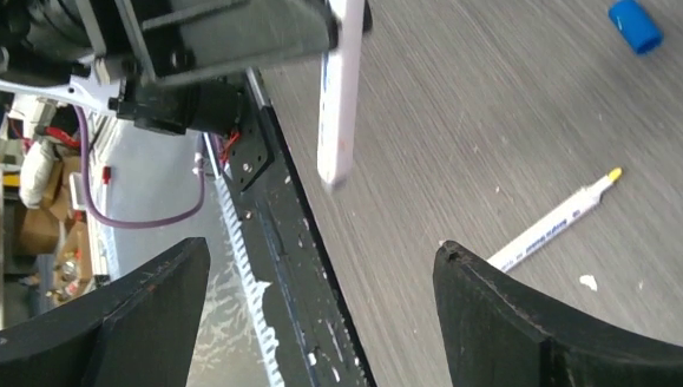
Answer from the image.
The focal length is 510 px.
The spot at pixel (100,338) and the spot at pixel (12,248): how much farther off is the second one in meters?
roughly 3.806 m
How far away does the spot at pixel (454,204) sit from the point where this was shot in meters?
roughly 0.376 m
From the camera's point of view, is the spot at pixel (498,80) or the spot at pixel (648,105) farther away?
the spot at pixel (498,80)
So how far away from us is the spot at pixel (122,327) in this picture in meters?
roughly 0.088 m
